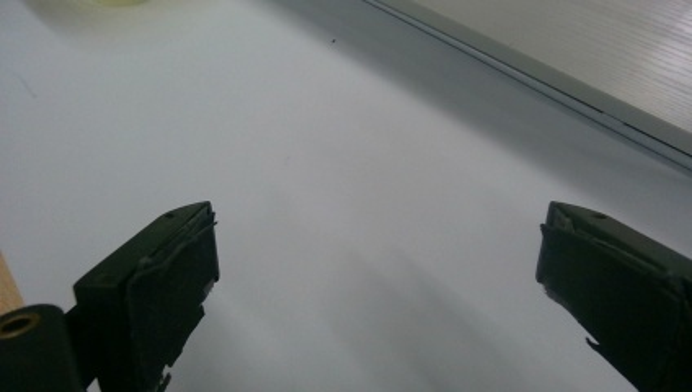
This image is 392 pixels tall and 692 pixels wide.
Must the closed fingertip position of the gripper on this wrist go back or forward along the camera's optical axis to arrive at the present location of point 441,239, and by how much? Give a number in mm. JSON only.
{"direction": "forward", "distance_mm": 36}

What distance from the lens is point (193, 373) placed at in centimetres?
12.5

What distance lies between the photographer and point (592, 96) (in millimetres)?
169

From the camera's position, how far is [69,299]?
0.140 metres

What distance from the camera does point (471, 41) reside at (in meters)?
0.198

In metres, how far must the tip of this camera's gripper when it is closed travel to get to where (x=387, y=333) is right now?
0.048

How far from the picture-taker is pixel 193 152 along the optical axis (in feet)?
0.580

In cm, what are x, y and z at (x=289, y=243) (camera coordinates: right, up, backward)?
(-2.3, -2.0, -15.0)

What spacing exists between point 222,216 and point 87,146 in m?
0.089

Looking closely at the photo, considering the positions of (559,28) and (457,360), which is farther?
(559,28)

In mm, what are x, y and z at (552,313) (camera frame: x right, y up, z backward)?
(77, -44, -131)

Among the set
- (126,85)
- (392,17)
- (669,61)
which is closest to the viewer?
(669,61)

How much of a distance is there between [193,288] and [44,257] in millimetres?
125

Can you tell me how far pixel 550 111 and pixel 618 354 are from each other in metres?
0.144

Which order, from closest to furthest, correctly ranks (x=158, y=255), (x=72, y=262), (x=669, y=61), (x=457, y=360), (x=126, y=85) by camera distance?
1. (x=158, y=255)
2. (x=457, y=360)
3. (x=72, y=262)
4. (x=669, y=61)
5. (x=126, y=85)

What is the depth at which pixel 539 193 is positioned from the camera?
15.8 centimetres

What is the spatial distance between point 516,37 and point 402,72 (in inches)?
2.47

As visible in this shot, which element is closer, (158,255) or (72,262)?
(158,255)

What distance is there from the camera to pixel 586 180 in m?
0.160

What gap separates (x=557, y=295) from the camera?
0.086m

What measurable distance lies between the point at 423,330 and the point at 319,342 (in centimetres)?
3.8

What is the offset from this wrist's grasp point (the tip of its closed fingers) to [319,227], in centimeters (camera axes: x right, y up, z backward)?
(-2.0, -0.7, -4.1)

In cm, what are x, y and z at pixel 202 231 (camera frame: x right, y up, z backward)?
(-3.0, -0.7, -7.4)

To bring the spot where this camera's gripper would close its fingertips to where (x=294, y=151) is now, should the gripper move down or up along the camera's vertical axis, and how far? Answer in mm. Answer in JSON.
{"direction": "up", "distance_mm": 28}

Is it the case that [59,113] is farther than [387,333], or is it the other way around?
[59,113]

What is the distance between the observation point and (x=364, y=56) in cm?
21.0

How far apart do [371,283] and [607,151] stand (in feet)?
0.430
